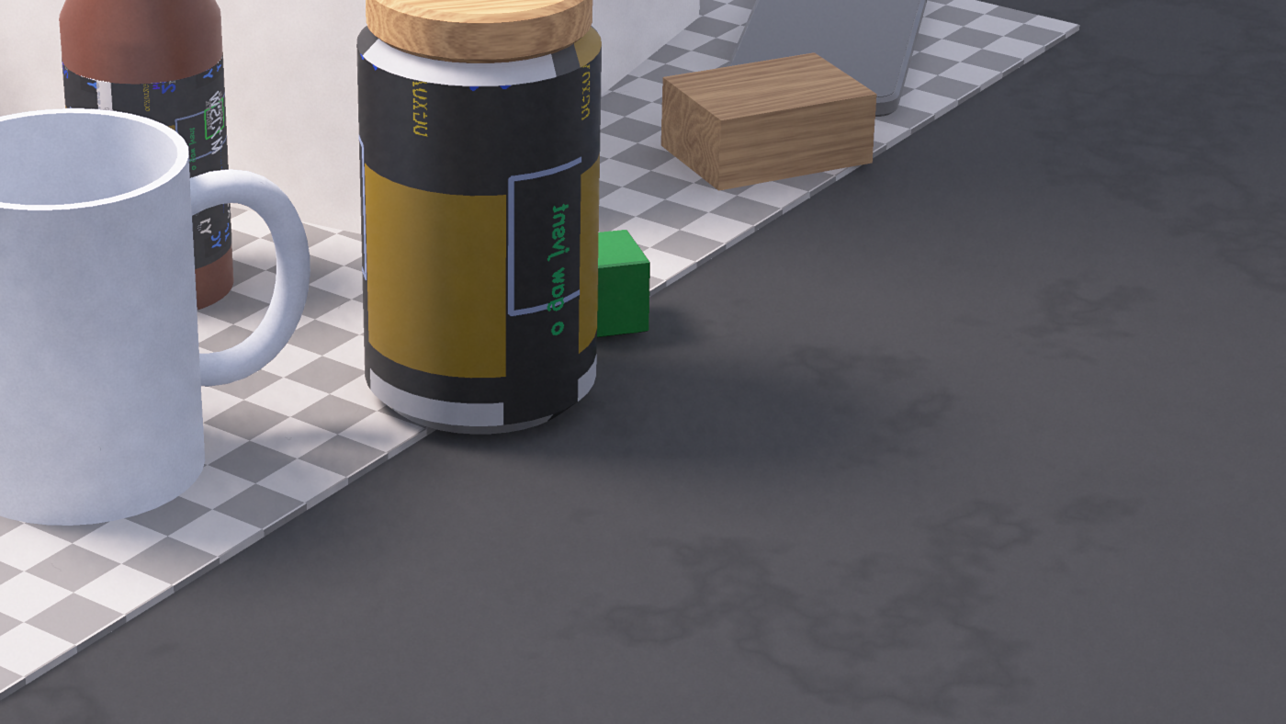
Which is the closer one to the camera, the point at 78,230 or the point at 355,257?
the point at 78,230

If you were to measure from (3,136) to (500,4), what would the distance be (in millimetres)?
150

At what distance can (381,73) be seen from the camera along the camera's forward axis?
819 mm

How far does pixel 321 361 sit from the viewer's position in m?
0.906

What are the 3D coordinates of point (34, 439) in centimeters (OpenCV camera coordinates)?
(-17.2, 2.2, 79.9)

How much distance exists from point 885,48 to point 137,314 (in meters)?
0.443

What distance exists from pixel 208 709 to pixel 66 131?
0.193 meters

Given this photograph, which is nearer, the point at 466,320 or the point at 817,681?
the point at 817,681

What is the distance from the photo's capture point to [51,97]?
1.025 m

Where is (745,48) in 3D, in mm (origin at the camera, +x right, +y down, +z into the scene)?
(41, -127, 1143)

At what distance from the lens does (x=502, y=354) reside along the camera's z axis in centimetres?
84.8

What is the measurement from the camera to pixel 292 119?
98.6 centimetres

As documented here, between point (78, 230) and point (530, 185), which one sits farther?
point (530, 185)

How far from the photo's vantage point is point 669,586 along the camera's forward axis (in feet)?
2.604

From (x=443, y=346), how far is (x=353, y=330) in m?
0.088

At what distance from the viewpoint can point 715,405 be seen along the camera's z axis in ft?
2.922

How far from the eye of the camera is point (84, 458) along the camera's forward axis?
31.60 inches
